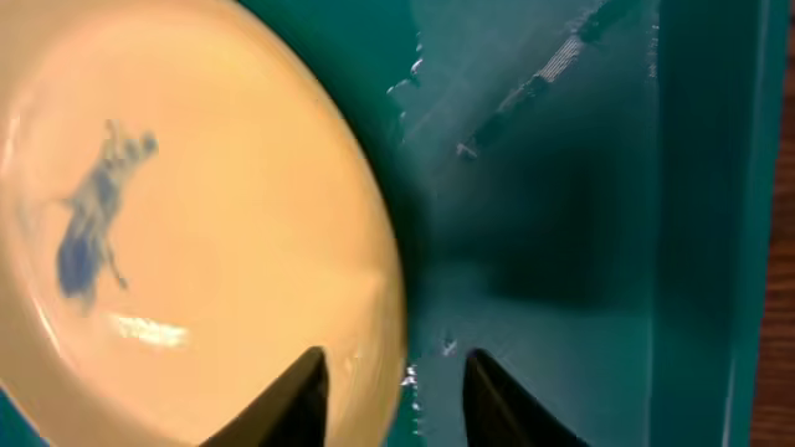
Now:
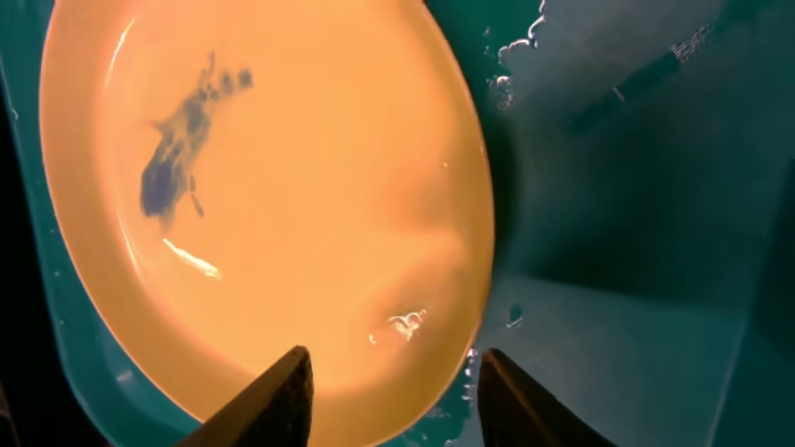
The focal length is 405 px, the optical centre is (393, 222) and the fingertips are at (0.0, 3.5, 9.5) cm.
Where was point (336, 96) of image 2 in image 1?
[241, 151]
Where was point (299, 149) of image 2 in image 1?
[214, 206]
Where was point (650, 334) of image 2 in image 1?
[574, 338]
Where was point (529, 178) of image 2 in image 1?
[437, 203]
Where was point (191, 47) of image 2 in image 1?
[89, 119]
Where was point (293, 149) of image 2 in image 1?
[208, 207]
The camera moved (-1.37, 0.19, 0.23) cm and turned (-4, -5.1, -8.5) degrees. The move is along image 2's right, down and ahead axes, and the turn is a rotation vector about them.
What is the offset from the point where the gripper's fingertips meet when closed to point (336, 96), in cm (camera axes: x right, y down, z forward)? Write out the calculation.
Match in image 1: (241, 151)
Lens distortion: small
With the camera's turn undone = (241, 151) rotated by (4, 5.1, 8.5) degrees = (293, 105)
Disparity in x = 293 - 336 = -43 px
Pixels from centre = 293 - 393 = -100 px
Depth = (focal length · move right - pixels from centre · move ahead) / disparity = (405 · (-1.37) - (-100) · 0.23) / (-43) = (-554.85 - (-23)) / (-43) = -531.85 / (-43) = 12.4 cm
Right of the camera = (x - centre x) · depth / focal length = (336 - 393) · 12.4 / 405 = -1.7 cm
Down from the camera = (y - centre y) · depth / focal length = (96 - 222) · 12.4 / 405 = -3.9 cm
From the fingertips = (right, down, depth) - fingertips = (-1.7, -3.9, 12.4) - (0.0, 3.5, 9.5) = (-1.7, -7.4, 2.9) cm
Between the fingers? no
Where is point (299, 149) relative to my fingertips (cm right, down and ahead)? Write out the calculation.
Match in image 1: (214, 206)
Lens distortion: small
With the camera's turn undone = (214, 206) rotated by (4, 5.1, 8.5) degrees = (261, 156)
Disparity in x = 261 - 299 = -38 px
Pixels from centre = 261 - 393 = -132 px
Depth = (focal length · move right - pixels from centre · move ahead) / disparity = (405 · (-1.37) - (-132) · 0.23) / (-38) = (-554.85 - (-30.36)) / (-38) = -524.49 / (-38) = 13.8 cm
Right of the camera = (x - centre x) · depth / focal length = (299 - 393) · 13.8 / 405 = -3.2 cm
Down from the camera = (y - centre y) · depth / focal length = (149 - 222) · 13.8 / 405 = -2.5 cm
From the fingertips = (right, down, depth) - fingertips = (-3.2, -2.5, 13.8) - (0.0, 3.5, 9.5) = (-3.2, -6.0, 4.3) cm
Between the fingers? no
